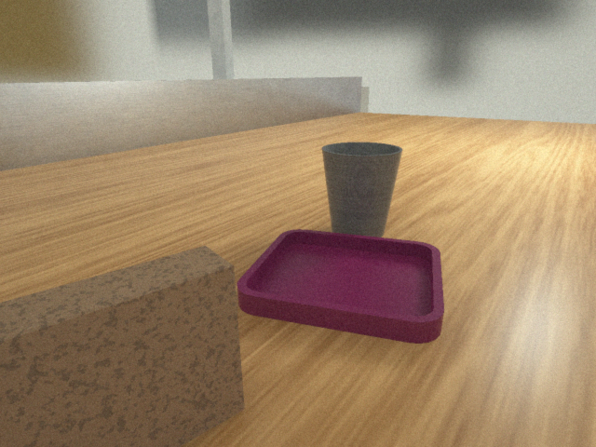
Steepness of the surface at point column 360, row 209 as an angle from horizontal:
82°
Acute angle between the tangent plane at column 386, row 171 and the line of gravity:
8°
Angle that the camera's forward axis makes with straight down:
69°
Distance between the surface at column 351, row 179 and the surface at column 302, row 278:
10.1 centimeters
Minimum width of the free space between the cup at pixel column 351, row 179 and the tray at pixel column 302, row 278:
1.7 centimeters
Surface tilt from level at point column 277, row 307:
90°
